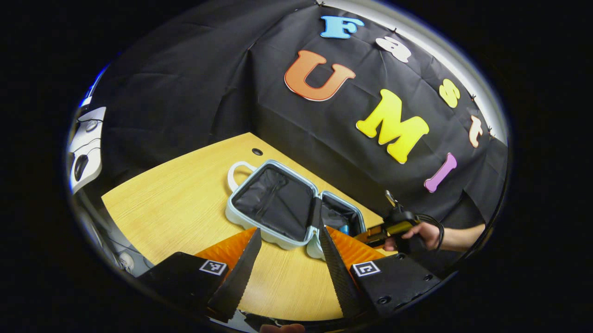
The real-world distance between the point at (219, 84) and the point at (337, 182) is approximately 0.835 m.
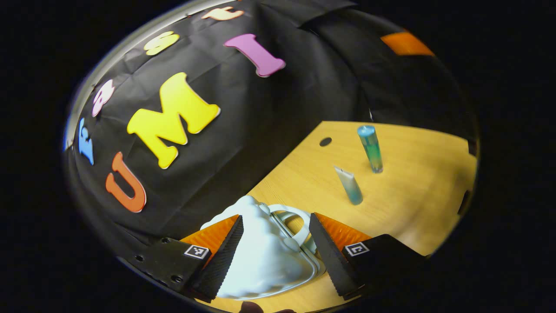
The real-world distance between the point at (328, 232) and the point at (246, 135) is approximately 0.377 m.
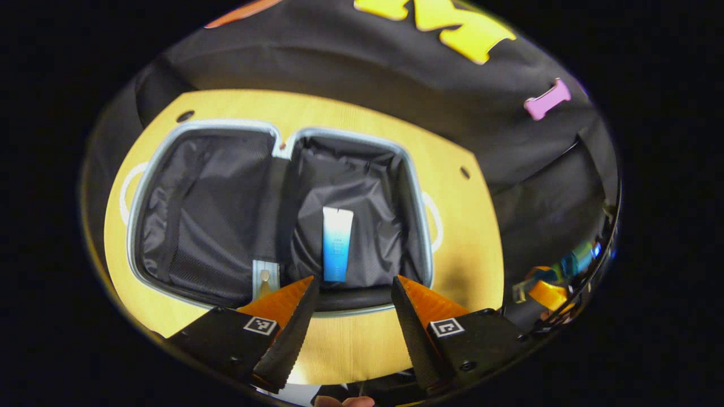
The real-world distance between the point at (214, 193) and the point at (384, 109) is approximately 0.464 m.
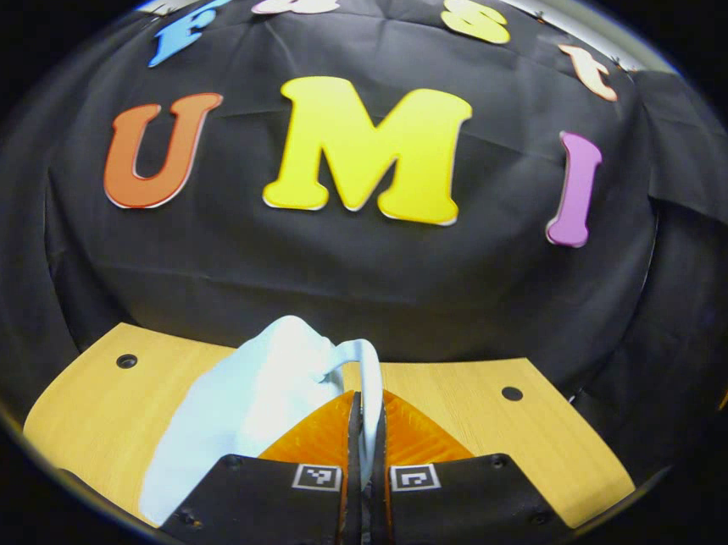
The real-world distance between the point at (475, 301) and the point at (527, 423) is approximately 0.298 m.
